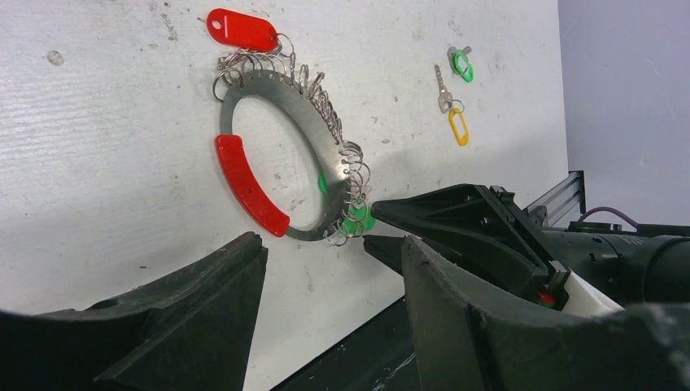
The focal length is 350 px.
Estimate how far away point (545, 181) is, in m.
0.603
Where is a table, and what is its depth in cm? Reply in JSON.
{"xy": [98, 163], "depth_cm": 18.7}
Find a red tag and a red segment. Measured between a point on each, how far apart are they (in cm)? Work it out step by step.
Red tag: pixel (242, 28), depth: about 23.4 cm
Red segment: pixel (247, 186), depth: about 23.8 cm
Gap across the image: about 10.5 cm
Depth gap = 23.8 - 23.4 = 0.4 cm
Distance = sqrt(gap across the image^2 + depth gap^2) = sqrt(10.5^2 + 0.4^2) = 10.5 cm
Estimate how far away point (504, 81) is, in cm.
49.1
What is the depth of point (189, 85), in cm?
21.7
